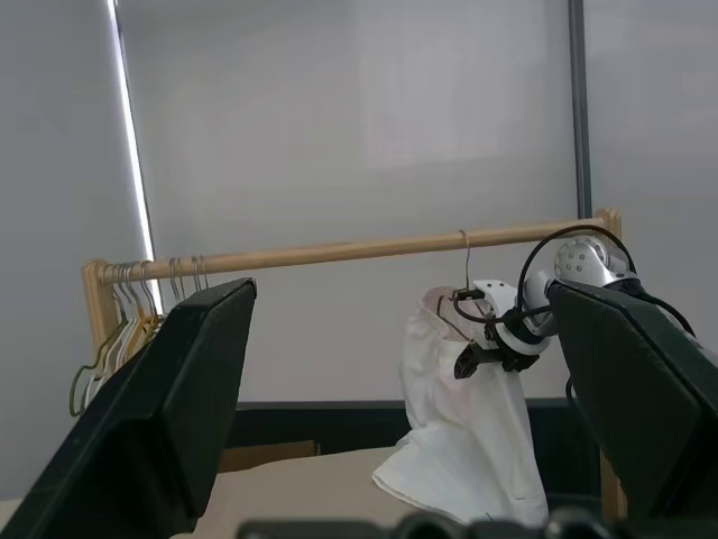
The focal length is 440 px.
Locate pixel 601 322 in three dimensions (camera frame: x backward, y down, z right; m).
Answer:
(-0.084, 0.010, 0.047)

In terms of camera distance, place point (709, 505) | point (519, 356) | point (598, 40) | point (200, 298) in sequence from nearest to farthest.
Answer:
point (709, 505), point (200, 298), point (519, 356), point (598, 40)

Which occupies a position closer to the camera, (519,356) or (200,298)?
(200,298)

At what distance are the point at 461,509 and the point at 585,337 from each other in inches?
20.91

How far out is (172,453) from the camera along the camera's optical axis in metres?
0.065

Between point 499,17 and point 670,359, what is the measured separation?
1196mm

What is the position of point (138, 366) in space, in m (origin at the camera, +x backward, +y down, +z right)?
(-0.068, 0.015, -0.033)

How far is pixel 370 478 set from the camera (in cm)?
64.7

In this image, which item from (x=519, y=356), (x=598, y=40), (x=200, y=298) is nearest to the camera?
(x=200, y=298)

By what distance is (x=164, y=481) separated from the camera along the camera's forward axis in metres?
0.068

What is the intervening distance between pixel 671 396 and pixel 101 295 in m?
0.769

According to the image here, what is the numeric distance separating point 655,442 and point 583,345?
26 mm

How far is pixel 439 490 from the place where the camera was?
22.28 inches

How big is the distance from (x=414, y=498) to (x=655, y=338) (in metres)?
0.584

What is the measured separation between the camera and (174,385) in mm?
64

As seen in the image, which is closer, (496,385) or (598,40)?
(496,385)

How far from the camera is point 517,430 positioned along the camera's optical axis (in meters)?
0.519

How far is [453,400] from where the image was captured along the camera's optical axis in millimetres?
573

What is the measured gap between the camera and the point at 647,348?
7.1cm

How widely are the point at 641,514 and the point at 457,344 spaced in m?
0.494

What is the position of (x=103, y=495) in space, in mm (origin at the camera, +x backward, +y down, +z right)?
(-60, 31, -35)

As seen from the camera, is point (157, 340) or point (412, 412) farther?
point (412, 412)

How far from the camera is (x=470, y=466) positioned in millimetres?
558
